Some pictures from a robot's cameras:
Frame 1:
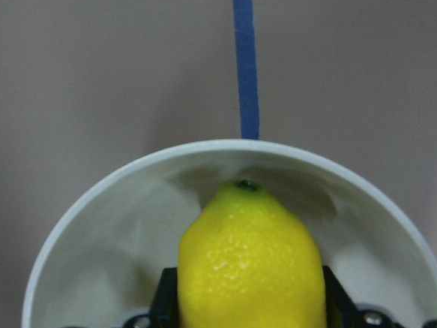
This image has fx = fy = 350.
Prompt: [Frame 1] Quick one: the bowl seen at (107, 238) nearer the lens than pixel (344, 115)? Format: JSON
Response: {"estimate": true}

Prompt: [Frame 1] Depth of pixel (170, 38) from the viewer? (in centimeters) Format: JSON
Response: {"estimate_cm": 18.0}

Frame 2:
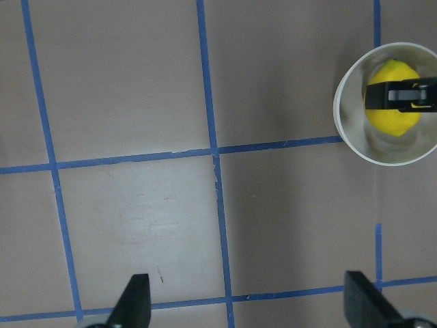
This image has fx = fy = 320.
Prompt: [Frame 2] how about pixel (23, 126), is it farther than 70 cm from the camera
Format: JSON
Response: {"estimate": false}

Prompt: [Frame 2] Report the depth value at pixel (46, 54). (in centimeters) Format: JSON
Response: {"estimate_cm": 44.3}

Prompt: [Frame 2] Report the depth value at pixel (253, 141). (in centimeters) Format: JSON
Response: {"estimate_cm": 46.7}

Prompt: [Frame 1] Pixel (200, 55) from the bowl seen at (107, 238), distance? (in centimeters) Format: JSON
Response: {"estimate_cm": 10.1}

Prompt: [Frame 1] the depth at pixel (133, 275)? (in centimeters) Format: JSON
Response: {"estimate_cm": 17.6}

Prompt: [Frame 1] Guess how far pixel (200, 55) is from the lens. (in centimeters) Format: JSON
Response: {"estimate_cm": 18.0}

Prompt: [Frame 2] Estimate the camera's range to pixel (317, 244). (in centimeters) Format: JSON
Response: {"estimate_cm": 49.4}

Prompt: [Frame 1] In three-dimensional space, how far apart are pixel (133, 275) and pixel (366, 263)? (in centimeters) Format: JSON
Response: {"estimate_cm": 11.3}

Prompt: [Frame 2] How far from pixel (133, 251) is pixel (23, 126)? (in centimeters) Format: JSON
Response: {"estimate_cm": 24.5}

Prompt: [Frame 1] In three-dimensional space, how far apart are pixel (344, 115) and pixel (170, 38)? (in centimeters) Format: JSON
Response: {"estimate_cm": 9.9}

